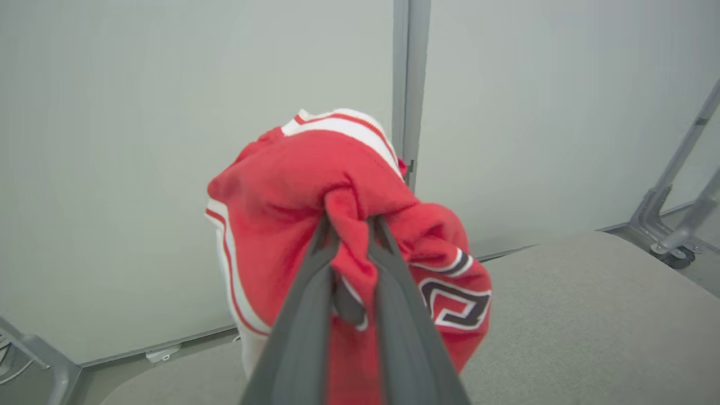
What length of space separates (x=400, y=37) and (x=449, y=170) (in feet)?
1.065

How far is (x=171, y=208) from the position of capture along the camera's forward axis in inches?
22.20

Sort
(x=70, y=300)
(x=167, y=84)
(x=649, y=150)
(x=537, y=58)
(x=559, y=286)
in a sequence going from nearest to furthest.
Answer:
(x=167, y=84) → (x=559, y=286) → (x=537, y=58) → (x=70, y=300) → (x=649, y=150)

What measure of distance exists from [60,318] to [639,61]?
154.3cm

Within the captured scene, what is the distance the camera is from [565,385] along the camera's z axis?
0.367m

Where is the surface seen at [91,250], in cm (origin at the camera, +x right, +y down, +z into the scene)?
(-57.1, 11.8, 57.1)

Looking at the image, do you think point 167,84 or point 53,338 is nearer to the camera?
point 167,84

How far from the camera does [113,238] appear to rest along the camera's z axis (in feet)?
1.864

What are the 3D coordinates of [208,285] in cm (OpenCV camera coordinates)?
(-38.0, 22.9, 69.4)

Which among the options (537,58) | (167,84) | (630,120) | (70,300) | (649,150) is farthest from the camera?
(649,150)

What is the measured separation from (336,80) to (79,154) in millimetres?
476

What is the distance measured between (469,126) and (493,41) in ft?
0.561

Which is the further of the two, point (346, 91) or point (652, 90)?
point (652, 90)

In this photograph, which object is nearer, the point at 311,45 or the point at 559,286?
the point at 311,45

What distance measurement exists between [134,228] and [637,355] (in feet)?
3.047

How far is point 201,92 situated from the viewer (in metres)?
0.464

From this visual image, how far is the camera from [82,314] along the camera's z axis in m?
0.659

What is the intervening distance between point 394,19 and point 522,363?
0.591 metres

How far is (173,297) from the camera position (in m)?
0.691

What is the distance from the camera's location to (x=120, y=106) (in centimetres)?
44.6

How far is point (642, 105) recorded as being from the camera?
67.9cm

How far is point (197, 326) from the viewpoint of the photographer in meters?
0.764

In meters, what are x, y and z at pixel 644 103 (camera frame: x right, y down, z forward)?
(0.747, -0.241, 0.677)
